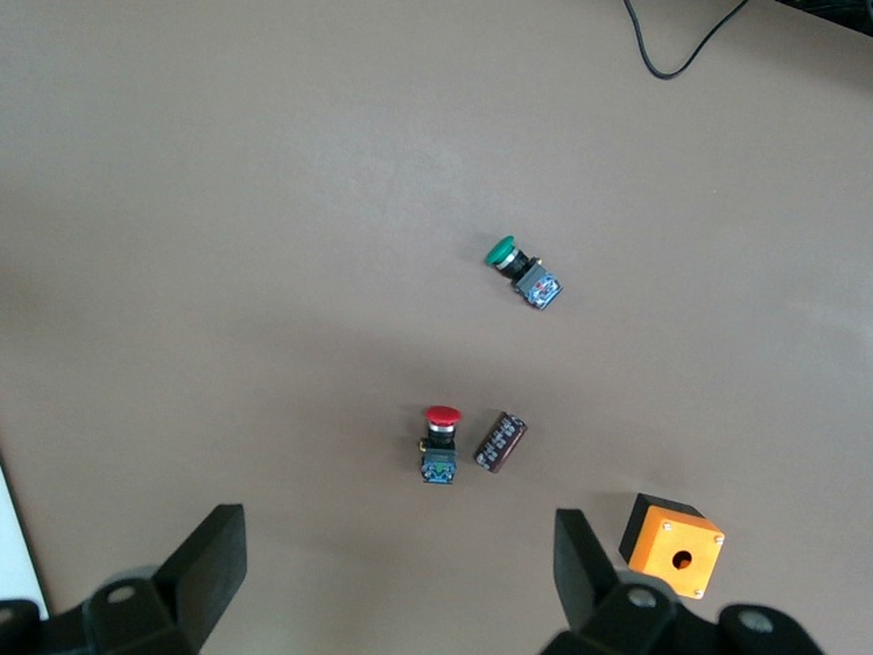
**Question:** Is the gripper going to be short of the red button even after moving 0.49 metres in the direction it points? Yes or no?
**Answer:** No.

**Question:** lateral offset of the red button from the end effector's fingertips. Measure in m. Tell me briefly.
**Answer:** Estimate: 0.016 metres to the right.

